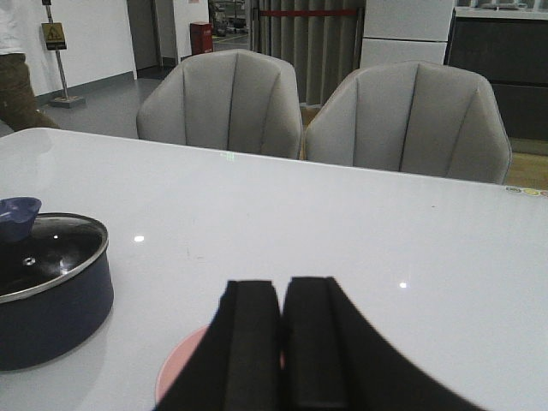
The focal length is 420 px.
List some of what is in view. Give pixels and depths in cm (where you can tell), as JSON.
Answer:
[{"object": "pot", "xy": [51, 292], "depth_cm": 38.2}, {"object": "pink bowl", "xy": [175, 364]}]

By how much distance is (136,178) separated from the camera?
0.816m

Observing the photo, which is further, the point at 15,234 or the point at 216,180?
the point at 216,180

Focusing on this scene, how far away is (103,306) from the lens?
1.476 ft

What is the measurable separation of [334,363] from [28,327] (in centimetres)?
38.4

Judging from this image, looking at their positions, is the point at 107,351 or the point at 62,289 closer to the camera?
the point at 62,289

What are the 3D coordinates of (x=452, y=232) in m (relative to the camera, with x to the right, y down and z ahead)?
(0.265, 0.054, 0.640)

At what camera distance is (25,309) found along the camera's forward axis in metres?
0.370

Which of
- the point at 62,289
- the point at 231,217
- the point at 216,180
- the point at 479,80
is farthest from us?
the point at 479,80

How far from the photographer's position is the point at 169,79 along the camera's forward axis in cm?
117.6

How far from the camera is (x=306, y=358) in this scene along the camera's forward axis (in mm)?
85

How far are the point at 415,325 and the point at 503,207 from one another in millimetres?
351

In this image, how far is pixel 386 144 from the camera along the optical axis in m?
1.087

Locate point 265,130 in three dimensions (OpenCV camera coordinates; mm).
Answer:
(-34, -180, 1139)

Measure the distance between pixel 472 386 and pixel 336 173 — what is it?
1.619ft

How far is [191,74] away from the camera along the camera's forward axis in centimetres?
117.8

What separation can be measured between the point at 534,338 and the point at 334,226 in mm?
295

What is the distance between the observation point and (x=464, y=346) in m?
0.444
